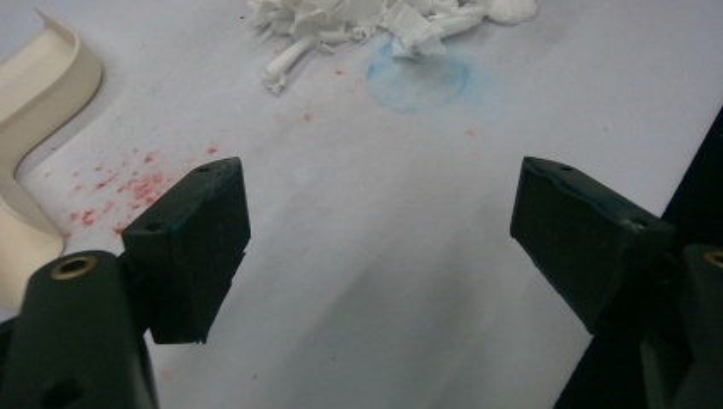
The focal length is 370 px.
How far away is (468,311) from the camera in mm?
114

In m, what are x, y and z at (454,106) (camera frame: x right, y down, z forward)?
(0.039, -0.041, 0.154)

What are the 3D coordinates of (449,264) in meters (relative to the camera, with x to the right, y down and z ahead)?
(0.029, 0.020, 0.122)

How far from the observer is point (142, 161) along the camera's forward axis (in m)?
0.17

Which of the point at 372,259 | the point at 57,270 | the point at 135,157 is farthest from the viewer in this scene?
the point at 135,157

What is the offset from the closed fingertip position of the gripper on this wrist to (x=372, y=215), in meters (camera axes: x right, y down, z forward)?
(-0.001, 0.009, 0.029)

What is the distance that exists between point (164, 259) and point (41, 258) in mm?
120

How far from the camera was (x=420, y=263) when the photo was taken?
4.90 inches

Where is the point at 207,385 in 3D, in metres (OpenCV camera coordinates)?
(-0.049, 0.058, 0.118)

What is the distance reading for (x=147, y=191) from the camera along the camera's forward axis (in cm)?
16.3

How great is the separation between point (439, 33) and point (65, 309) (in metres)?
0.17

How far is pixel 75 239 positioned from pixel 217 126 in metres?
0.08

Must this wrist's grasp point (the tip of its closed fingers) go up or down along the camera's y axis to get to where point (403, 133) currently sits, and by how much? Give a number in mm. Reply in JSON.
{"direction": "up", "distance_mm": 24}

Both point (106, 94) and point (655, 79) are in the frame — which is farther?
point (106, 94)

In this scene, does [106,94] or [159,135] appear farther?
[106,94]

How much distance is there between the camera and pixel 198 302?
0.08 m

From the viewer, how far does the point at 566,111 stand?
0.467 ft

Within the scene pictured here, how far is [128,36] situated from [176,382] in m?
0.21

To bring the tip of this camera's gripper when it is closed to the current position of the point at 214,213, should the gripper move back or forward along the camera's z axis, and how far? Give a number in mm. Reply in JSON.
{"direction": "back", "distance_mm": 20}

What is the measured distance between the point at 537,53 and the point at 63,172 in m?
0.23

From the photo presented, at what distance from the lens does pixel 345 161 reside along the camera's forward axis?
15.0 centimetres

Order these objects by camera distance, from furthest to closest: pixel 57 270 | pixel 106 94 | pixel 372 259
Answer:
1. pixel 106 94
2. pixel 372 259
3. pixel 57 270

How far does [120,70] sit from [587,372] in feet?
0.86

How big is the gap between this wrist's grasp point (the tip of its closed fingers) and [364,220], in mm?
30

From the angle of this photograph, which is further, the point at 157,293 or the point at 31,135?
the point at 31,135

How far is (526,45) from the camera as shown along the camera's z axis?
0.16 meters

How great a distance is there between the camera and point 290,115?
0.17 metres
